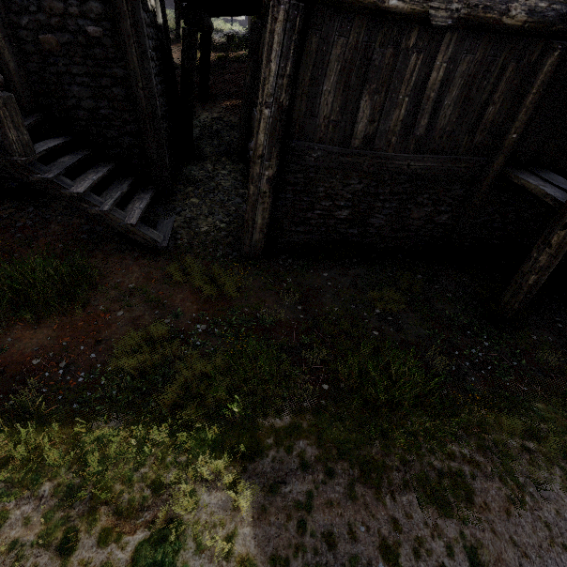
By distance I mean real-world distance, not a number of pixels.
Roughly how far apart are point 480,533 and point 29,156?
8903 mm

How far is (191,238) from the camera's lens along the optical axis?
7368 mm

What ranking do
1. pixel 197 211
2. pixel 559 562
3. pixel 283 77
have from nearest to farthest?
pixel 559 562 → pixel 283 77 → pixel 197 211

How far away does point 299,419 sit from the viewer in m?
4.19

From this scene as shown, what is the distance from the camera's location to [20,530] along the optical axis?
2.93 m

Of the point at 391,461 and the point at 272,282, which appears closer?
the point at 391,461

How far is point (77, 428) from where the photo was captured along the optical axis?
12.0ft

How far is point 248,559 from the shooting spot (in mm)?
2950

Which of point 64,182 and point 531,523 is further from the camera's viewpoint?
point 64,182

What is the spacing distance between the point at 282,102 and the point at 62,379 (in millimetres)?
5685

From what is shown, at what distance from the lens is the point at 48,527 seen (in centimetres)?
298

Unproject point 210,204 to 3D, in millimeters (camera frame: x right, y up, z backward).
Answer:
(-2064, 2235, -8443)

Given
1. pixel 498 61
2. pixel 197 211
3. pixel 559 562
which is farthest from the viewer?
pixel 197 211

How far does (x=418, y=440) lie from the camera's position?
4.05 metres

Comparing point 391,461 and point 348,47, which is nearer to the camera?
point 391,461

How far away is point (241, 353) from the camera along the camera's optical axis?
4873 mm

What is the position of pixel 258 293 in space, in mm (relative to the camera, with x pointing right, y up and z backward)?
(-528, -208, -6271)

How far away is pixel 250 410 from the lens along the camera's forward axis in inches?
168

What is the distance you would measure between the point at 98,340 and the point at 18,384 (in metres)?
1.12

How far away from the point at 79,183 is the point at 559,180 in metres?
9.88

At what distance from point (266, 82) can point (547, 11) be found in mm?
4832

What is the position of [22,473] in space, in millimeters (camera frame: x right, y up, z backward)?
(-2860, -2085, -3260)

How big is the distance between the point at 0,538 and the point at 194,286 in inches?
166
